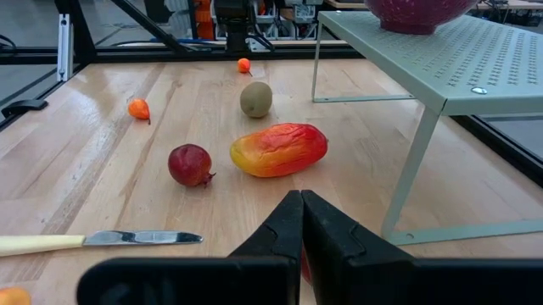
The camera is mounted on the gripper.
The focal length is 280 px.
how far away is the spot at x=33, y=19 from the camera in this shot
I need it in millimeters. A rough figure will do. Return JSON. -> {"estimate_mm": 2886}
Please compare the spot at x=365, y=61 and the spot at x=342, y=30 and say which is nearer to the camera. Return JSON. -> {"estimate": "spot at x=342, y=30"}
Tell me whether the spot at x=374, y=81 is closer to the camera than the spot at x=491, y=201. Return JSON. -> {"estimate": false}
What depth would a depth sensor at the camera report for the spot at x=43, y=66? I need it in millimeters. A rough figure will do. Return JSON. -> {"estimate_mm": 654}
From this vantage point, how far off is the spot at x=497, y=247? I need it in millimeters. A rough figure will do. Return JSON. -> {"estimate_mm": 264}
